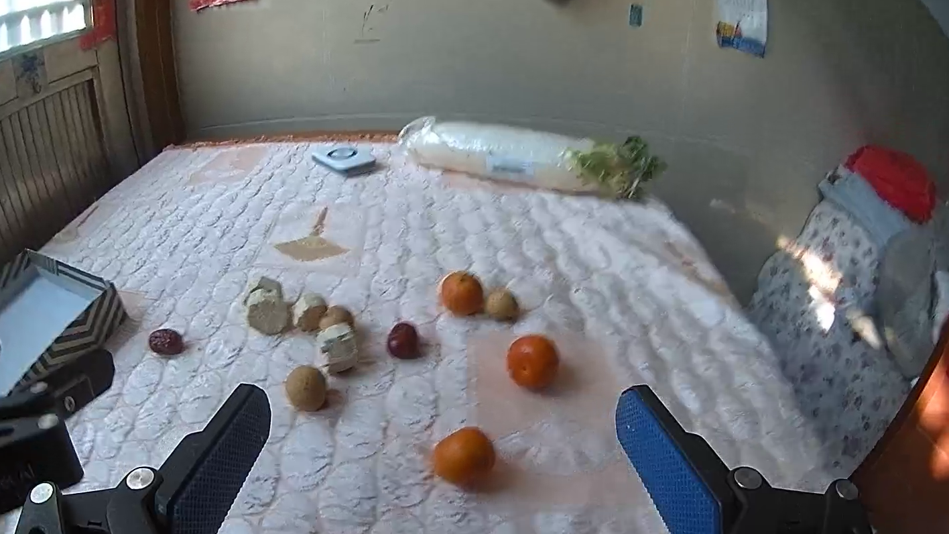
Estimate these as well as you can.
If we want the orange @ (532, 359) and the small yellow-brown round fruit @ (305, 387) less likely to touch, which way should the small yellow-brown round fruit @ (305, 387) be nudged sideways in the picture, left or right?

Left.

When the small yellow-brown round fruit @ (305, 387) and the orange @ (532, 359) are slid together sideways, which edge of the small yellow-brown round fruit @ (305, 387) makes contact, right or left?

Right.

